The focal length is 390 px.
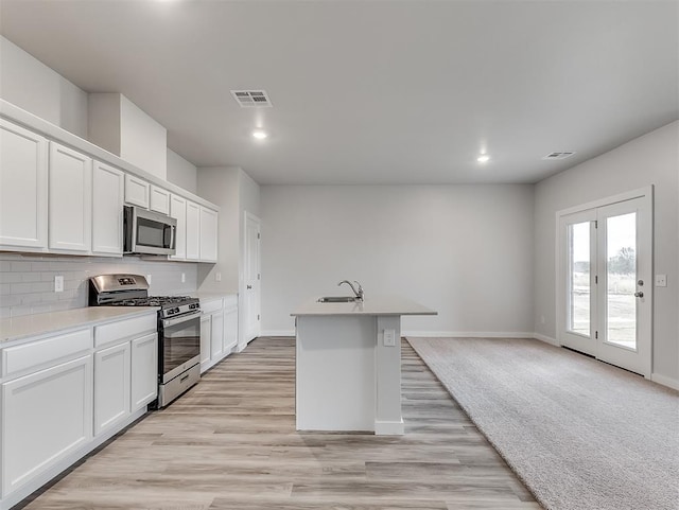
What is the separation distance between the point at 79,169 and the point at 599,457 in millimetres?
3999

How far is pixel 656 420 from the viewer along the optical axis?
308 centimetres

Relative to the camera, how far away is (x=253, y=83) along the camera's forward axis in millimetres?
3039

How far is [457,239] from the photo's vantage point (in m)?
6.75

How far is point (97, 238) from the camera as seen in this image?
2.94m

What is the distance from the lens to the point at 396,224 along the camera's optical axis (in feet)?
22.2

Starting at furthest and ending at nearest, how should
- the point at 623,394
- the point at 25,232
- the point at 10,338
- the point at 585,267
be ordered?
the point at 585,267, the point at 623,394, the point at 25,232, the point at 10,338

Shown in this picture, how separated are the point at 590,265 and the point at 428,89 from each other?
3.73 meters

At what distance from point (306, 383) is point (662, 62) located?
3.47 m

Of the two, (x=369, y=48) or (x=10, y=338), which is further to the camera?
(x=369, y=48)

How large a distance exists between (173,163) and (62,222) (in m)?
2.55

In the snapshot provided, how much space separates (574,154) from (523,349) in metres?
2.81

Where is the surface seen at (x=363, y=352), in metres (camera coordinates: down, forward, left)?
(0.75, 2.95, -0.18)

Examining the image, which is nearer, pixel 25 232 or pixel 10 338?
pixel 10 338

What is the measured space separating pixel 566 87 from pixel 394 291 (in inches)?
166

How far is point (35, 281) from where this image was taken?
2736 mm

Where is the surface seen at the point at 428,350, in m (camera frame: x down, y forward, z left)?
(1.39, 5.64, -1.29)

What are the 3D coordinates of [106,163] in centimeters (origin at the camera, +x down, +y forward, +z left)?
(-72, 304, 183)

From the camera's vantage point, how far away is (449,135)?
425 cm

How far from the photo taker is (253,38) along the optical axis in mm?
2457

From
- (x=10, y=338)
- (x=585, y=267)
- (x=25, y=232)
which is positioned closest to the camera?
(x=10, y=338)

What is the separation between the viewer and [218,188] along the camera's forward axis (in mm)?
5605

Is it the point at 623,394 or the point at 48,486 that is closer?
the point at 48,486
